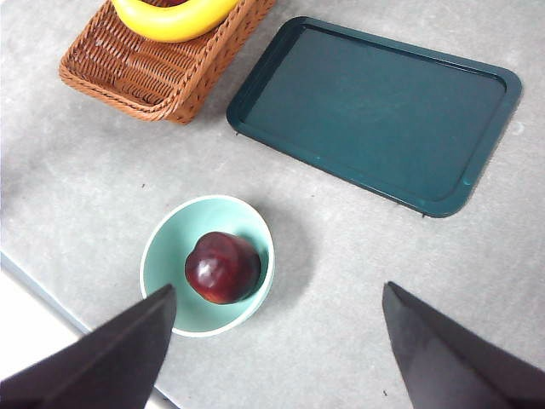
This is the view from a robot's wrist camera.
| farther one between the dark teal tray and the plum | dark teal tray |
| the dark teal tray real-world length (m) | 0.269 |
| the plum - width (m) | 0.062 |
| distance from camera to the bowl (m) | 0.343 |
